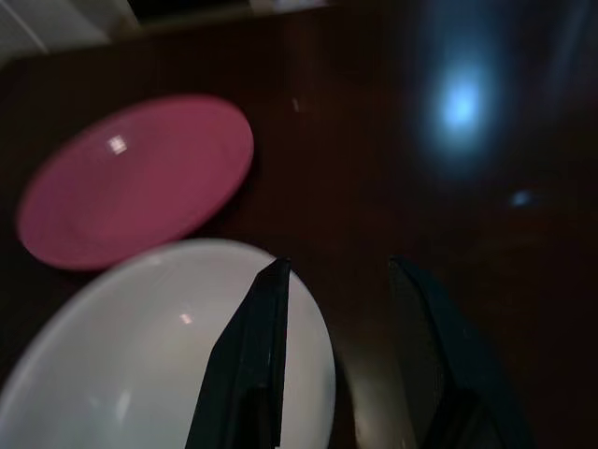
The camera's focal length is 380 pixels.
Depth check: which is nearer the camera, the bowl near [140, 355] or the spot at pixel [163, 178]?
Going with the bowl near [140, 355].

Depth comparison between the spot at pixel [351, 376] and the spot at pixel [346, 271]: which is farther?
The more distant is the spot at pixel [346, 271].

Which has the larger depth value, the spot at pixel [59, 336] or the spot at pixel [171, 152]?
The spot at pixel [171, 152] is farther.

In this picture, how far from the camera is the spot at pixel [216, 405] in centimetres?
Looks like 6.3 centimetres.

